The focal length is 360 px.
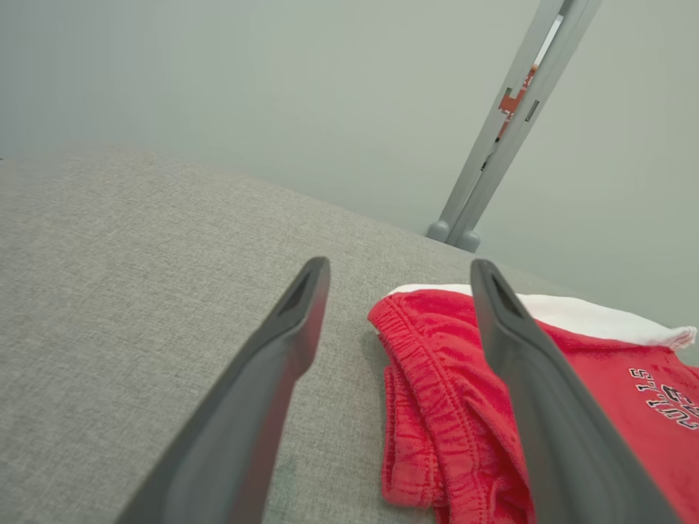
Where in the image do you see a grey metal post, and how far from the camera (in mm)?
(505, 124), 559 mm

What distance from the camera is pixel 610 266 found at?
0.667m

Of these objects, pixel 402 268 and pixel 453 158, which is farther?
pixel 453 158

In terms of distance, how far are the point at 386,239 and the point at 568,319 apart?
17.0cm

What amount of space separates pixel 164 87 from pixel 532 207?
677 millimetres

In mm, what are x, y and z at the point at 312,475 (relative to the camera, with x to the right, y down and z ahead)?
(-16, 94, 160)

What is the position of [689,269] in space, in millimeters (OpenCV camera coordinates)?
(687, 17, 639)

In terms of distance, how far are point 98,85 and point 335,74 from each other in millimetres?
412

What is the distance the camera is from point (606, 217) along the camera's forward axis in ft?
2.006

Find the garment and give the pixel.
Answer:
(614,407)

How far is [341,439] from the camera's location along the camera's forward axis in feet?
0.575

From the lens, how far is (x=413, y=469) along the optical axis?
0.488ft

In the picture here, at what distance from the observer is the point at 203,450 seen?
0.194 ft

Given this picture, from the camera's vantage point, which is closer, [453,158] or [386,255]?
[386,255]

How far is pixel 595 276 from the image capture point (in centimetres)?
68.7

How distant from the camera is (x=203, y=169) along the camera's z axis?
363 mm

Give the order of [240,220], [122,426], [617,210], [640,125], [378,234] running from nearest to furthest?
[122,426], [240,220], [378,234], [640,125], [617,210]

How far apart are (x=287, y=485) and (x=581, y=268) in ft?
2.401

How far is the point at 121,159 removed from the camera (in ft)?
1.109
